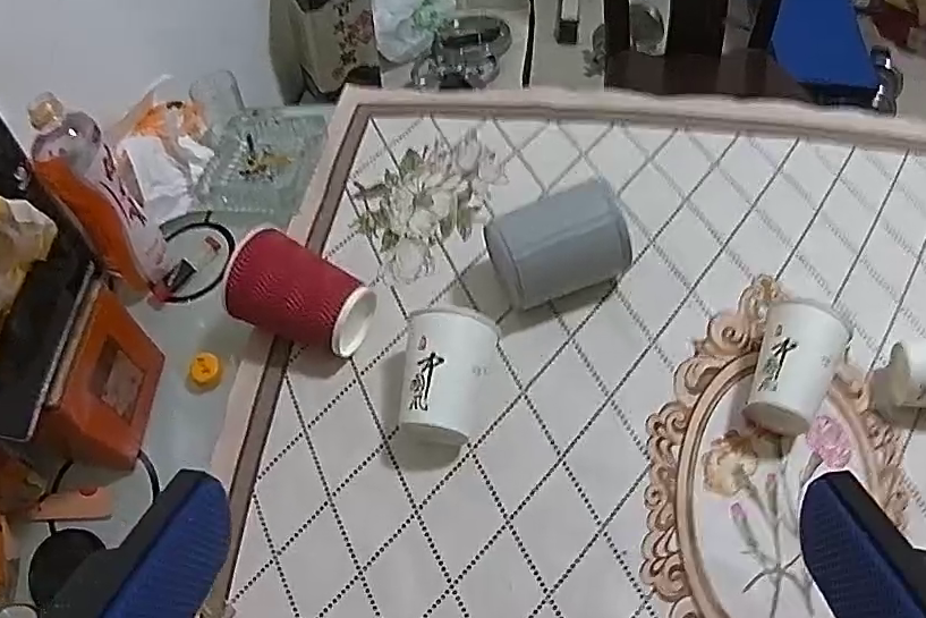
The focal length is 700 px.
To put a marker next to the white paper cup at (803, 339) on the side nearest the bottle at (92, 180), should it go on the left or right of the white paper cup at (803, 339) in the photo? Answer: left
A sideways reach starts at the red ribbed cup at (280, 287) and ends at the white paper cup at (803, 339). Which image direction is that, right or left? Answer: right
To set a cup at the far right of the pair in the image, next to which object should it go, the bottle at (92, 180) or the red ribbed cup at (280, 287)? Answer: the red ribbed cup
